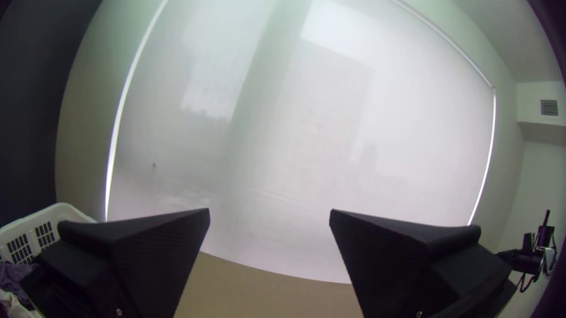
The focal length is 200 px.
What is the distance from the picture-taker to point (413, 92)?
653 mm

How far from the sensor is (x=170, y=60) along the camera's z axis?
0.63 meters

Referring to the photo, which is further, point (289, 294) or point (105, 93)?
point (105, 93)

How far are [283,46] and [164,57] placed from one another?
0.45 meters

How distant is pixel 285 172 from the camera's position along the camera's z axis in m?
0.68

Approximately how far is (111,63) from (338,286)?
129.7 centimetres

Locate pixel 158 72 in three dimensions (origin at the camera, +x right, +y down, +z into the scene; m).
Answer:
(-0.418, -0.344, 0.638)

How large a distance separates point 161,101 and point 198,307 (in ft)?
2.20

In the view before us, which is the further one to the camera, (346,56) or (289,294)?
(346,56)

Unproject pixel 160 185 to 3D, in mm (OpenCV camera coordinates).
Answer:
(-403, 86, 680)

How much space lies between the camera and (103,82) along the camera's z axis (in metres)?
0.64

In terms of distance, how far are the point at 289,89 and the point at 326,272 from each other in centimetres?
71.8

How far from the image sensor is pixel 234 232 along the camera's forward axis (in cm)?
70.1

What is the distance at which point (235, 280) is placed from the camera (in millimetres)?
500

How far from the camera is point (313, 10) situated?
2.025 feet

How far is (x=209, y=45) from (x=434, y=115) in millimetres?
977

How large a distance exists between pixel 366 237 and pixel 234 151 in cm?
62.2

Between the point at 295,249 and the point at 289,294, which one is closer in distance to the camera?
the point at 289,294

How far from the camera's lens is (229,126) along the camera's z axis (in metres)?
0.66

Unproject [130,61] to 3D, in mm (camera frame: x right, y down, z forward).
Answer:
(-585, -428, 631)

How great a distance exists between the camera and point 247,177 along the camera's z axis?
2.235 feet
